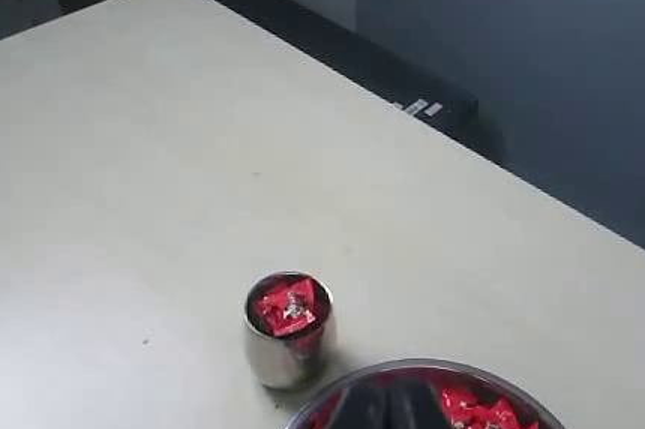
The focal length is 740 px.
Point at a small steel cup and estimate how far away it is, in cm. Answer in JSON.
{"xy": [285, 362], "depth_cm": 54.3}
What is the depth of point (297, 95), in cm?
87.4
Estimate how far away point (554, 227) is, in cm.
74.3
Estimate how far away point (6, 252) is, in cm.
68.0
